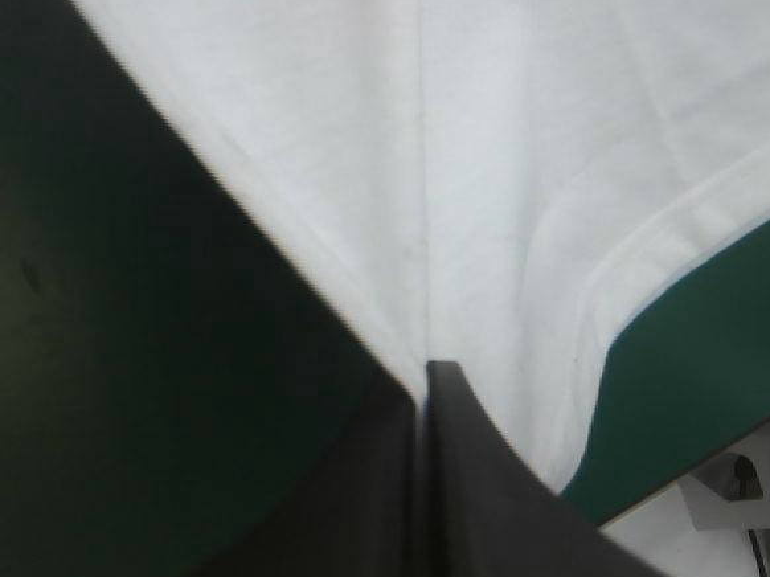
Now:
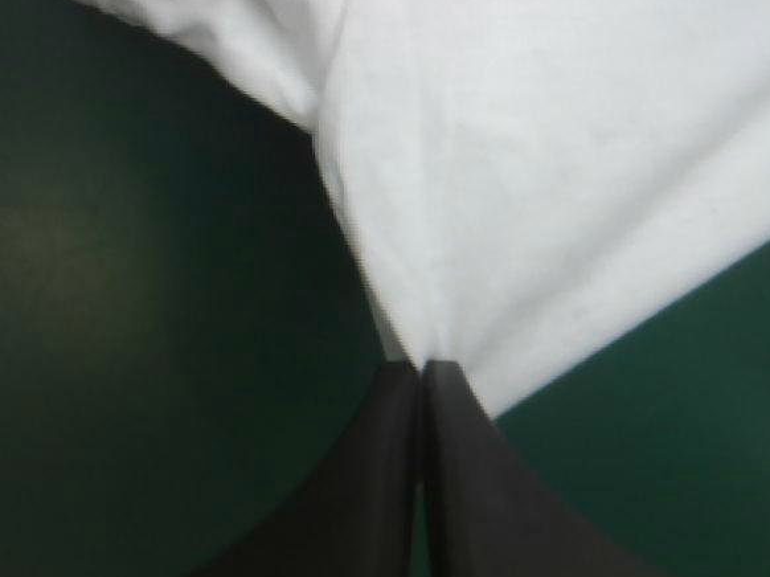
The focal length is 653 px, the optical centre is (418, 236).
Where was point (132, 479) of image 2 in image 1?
out of view
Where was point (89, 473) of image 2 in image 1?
out of view
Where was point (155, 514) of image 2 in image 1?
out of view
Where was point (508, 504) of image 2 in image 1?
on the gripper
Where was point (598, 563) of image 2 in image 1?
on the gripper
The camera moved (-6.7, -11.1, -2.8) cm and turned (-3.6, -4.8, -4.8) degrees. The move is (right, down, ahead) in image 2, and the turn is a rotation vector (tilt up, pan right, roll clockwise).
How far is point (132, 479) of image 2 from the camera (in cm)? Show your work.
In image 1: out of view, so can't triangulate
Depth by eye ≈ 17.7 cm
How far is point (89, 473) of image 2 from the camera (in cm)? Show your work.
In image 1: out of view, so can't triangulate
Depth by eye ≈ 17.5 cm
